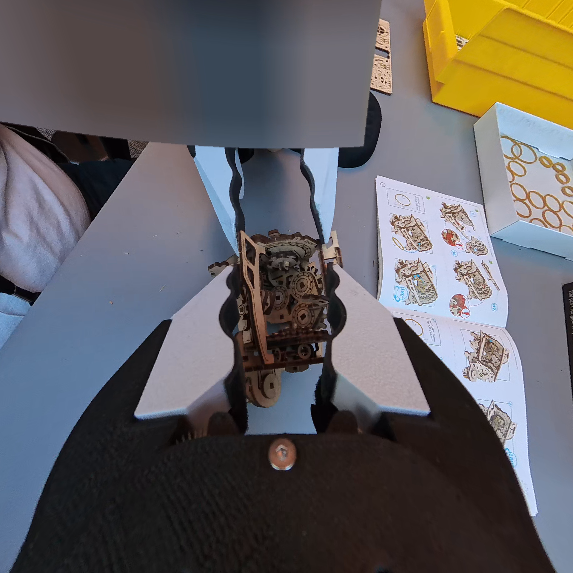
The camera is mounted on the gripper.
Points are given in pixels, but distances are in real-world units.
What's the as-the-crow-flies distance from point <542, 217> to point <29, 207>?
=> 0.565 metres.
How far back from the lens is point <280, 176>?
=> 0.248 metres.
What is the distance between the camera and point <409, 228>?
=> 0.254 metres.
